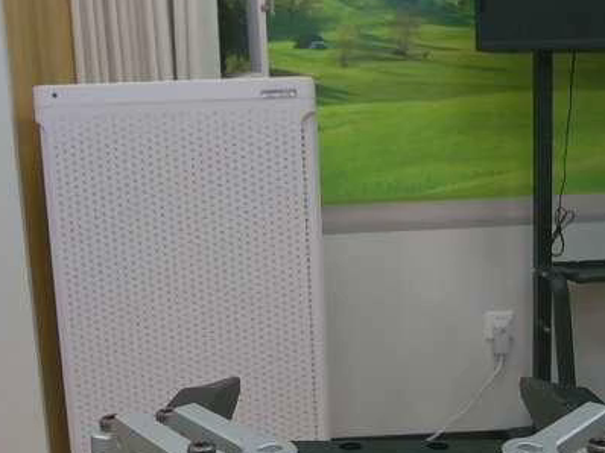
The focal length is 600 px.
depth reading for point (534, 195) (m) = 1.59
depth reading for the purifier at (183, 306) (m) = 1.25
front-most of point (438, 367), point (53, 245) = point (53, 245)
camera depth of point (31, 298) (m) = 1.31
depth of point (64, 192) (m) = 1.24
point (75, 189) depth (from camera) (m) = 1.24
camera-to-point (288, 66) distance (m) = 1.71
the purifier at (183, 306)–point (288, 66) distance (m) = 0.80
